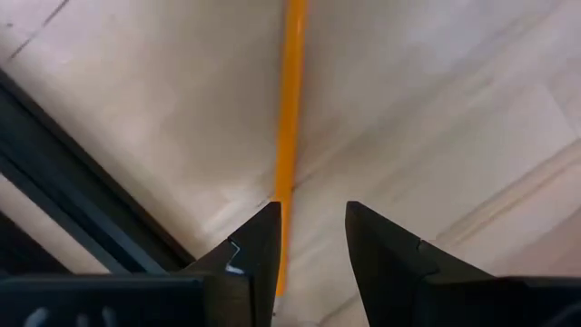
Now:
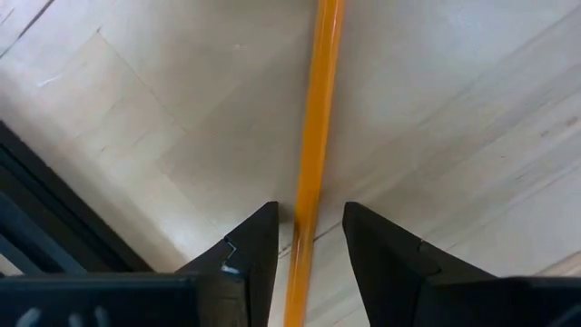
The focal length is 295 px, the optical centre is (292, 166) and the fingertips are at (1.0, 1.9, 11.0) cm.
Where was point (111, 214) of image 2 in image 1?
[137, 190]
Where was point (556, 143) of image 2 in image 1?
[479, 99]
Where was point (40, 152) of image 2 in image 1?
[61, 121]
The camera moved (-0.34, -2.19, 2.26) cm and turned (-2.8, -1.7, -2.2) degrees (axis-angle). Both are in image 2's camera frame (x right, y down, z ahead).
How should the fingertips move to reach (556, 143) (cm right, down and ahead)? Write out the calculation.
Match in image 1: (479, 99)
Lens distortion: small
Without the rotation = (479, 99) rotated by (2.8, 1.7, 2.2) degrees = (497, 90)
Parallax in x = 497 - 556 = -59 px
Pixels from centre = 497 - 292 = 205 px
Depth = (focal length * move right - pixels from centre * move ahead) / parallax = (295 * (-0.34) - 205 * 2.26) / (-59) = (-100.3 - 463.3) / (-59) = -563.6 / (-59) = 9.6 cm
Right of the camera = (x - centre x) * depth / focal length = (556 - 292) * 9.6 / 295 = 8.6 cm
Down from the camera = (y - centre y) * depth / focal length = (143 - 166) * 9.6 / 295 = -0.7 cm
Offset = (right, down, depth) - fingertips = (8.6, -0.7, 9.6) - (1.0, 1.9, 11.0) = (7.6, -2.6, -1.4) cm
Would the fingertips close on that exact spot? no
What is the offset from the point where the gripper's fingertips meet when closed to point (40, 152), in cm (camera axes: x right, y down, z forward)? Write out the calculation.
Match in image 1: (61, 121)
Lens distortion: small
Without the rotation = (61, 121) rotated by (2.8, 1.7, 2.2) degrees = (75, 99)
Parallax in y = 99 - 152 = -53 px
Pixels from centre = 99 - 166 = -67 px
Depth = (focal length * move down - pixels from centre * move ahead) / parallax = (295 * (-2.19) - (-67) * 2.26) / (-53) = (-646.05 - (-151.42)) / (-53) = -494.63 / (-53) = 9.3 cm
Right of the camera = (x - centre x) * depth / focal length = (40 - 292) * 9.3 / 295 = -7.9 cm
Down from the camera = (y - centre y) * depth / focal length = (152 - 166) * 9.3 / 295 = -0.4 cm
Offset = (right, down, depth) - fingertips = (-7.9, -0.4, 9.3) - (1.0, 1.9, 11.0) = (-8.9, -2.3, -1.7) cm
Would the fingertips close on that exact spot? no
